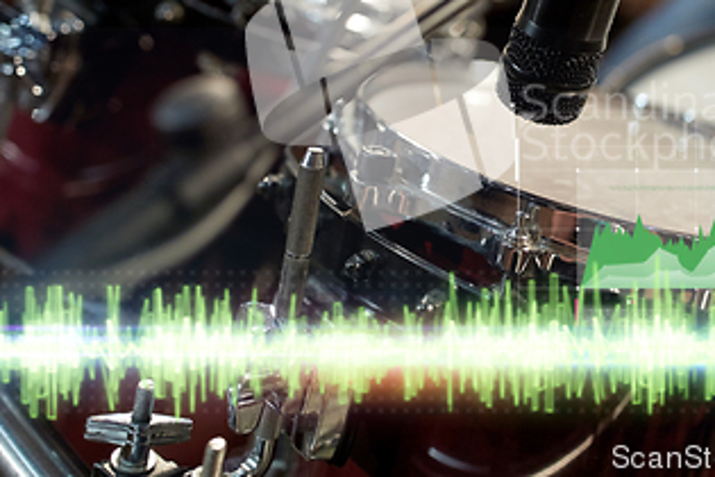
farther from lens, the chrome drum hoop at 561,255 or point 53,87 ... point 53,87
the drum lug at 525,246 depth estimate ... 0.703 metres
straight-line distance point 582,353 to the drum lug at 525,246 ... 0.070 metres
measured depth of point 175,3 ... 1.034 metres
